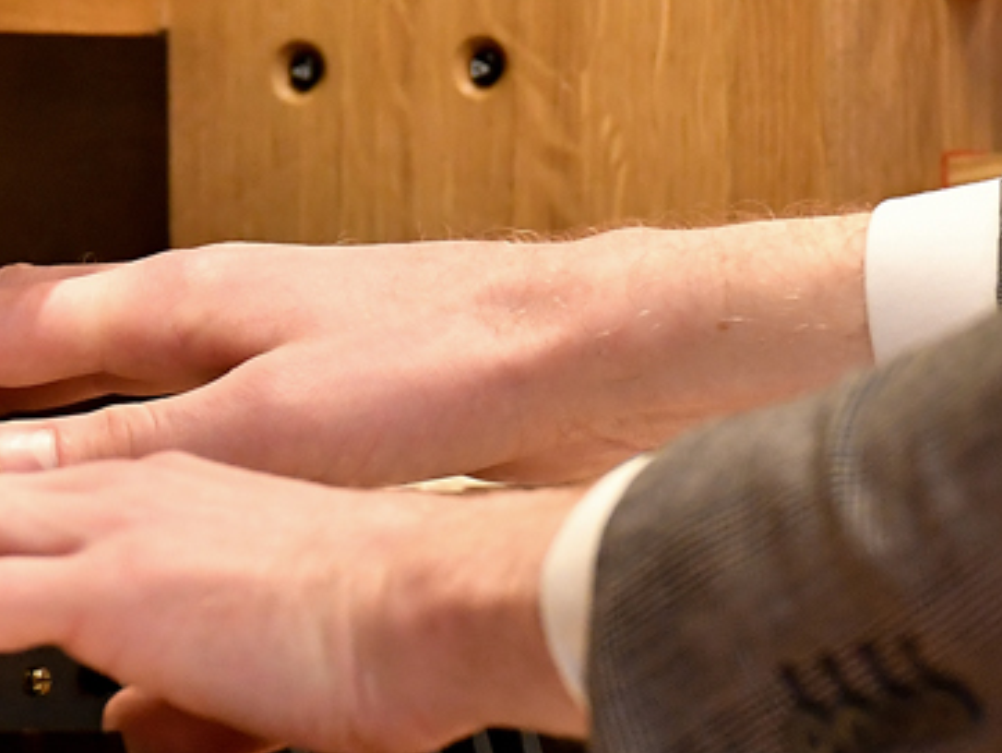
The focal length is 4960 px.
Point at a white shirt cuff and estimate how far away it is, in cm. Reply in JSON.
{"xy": [579, 574], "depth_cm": 113.8}
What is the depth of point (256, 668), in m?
1.183
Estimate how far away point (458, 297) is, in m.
1.469
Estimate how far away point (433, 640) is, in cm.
116.5
